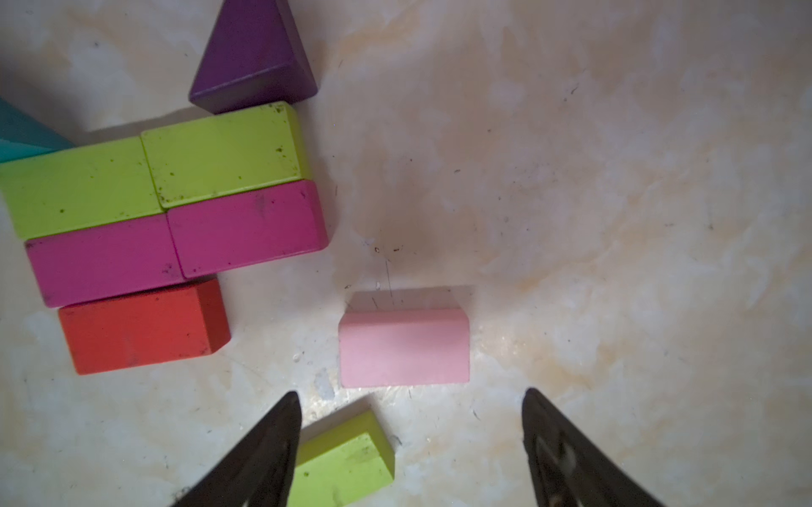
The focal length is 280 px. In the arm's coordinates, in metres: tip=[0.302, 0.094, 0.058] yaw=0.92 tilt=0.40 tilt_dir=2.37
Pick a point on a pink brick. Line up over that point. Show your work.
Pink brick: at (410, 347)
Going straight down, the gripper lands at: (406, 361)
Error right in the image ~ 0.002 m
Error up in the image ~ 0.006 m
Image right, in the arm's axes = (cos(yaw), sin(yaw)) = (cos(0.92), sin(0.92)) = (0.606, 0.796)
Image up, in the arm's axes = (-sin(yaw), cos(yaw)) = (-0.796, 0.606)
Move = error right * image right + error up * image up = 0.002 * (0.606, 0.796) + 0.006 * (-0.796, 0.606) = (-0.004, 0.005) m
Goal = tip + move = (0.302, 0.094) + (-0.004, 0.005) = (0.298, 0.099) m
Distance to move = sqrt((-0.004)**2 + 0.005**2) = 0.006 m
Lined up before the move (within 0.02 m)? 0.006 < 0.02, so yes
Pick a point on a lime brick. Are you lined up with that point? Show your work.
Lime brick: at (235, 152)
Going straight down, the gripper lands at: (406, 361)
Error right in the image ~ -0.071 m
Error up in the image ~ 0.087 m
Image right, in the arm's axes = (cos(yaw), sin(yaw)) = (cos(0.92), sin(0.92)) = (0.606, 0.796)
Image up, in the arm's axes = (-sin(yaw), cos(yaw)) = (-0.796, 0.606)
Move = error right * image right + error up * image up = -0.071 * (0.606, 0.796) + 0.087 * (-0.796, 0.606) = (-0.112, -0.004) m
Goal = tip + move = (0.302, 0.094) + (-0.112, -0.004) = (0.190, 0.090) m
Distance to move = sqrt((-0.112)**2 + (-0.004)**2) = 0.112 m
Lined up (within 0.02 m)? 0.112 >= 0.02, so no
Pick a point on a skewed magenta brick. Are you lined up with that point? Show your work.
Skewed magenta brick: at (266, 224)
Going straight down, the gripper lands at: (406, 361)
Error right in the image ~ -0.060 m
Error up in the image ~ 0.059 m
Image right, in the arm's axes = (cos(yaw), sin(yaw)) = (cos(0.92), sin(0.92)) = (0.606, 0.796)
Image up, in the arm's axes = (-sin(yaw), cos(yaw)) = (-0.796, 0.606)
Move = error right * image right + error up * image up = -0.060 * (0.606, 0.796) + 0.059 * (-0.796, 0.606) = (-0.083, -0.012) m
Goal = tip + move = (0.302, 0.094) + (-0.083, -0.012) = (0.219, 0.082) m
Distance to move = sqrt((-0.083)**2 + (-0.012)**2) = 0.084 m
Lined up (within 0.02 m)? 0.084 >= 0.02, so no
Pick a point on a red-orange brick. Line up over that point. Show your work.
Red-orange brick: at (165, 324)
Going straight down, the gripper lands at: (406, 361)
Error right in the image ~ -0.106 m
Error up in the image ~ 0.017 m
Image right, in the arm's axes = (cos(yaw), sin(yaw)) = (cos(0.92), sin(0.92)) = (0.606, 0.796)
Image up, in the arm's axes = (-sin(yaw), cos(yaw)) = (-0.796, 0.606)
Move = error right * image right + error up * image up = -0.106 * (0.606, 0.796) + 0.017 * (-0.796, 0.606) = (-0.078, -0.074) m
Goal = tip + move = (0.302, 0.094) + (-0.078, -0.074) = (0.224, 0.020) m
Distance to move = sqrt((-0.078)**2 + (-0.074)**2) = 0.108 m
Lined up before the move (within 0.02 m)? 0.108 >= 0.02, so no
